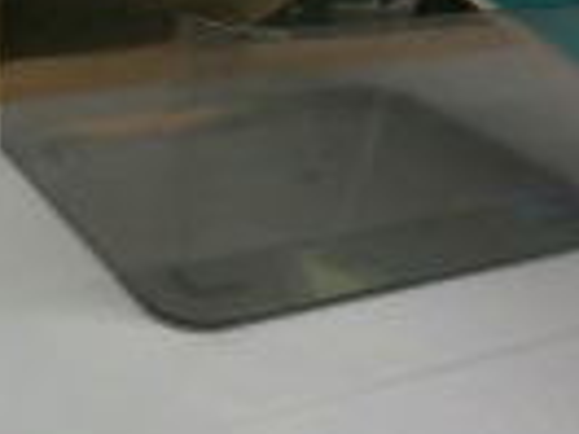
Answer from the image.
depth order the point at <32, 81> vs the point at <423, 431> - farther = The point at <32, 81>
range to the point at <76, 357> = 0.285 m
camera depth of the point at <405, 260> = 0.347 m
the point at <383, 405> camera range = 0.296 m
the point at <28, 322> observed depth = 0.297 m
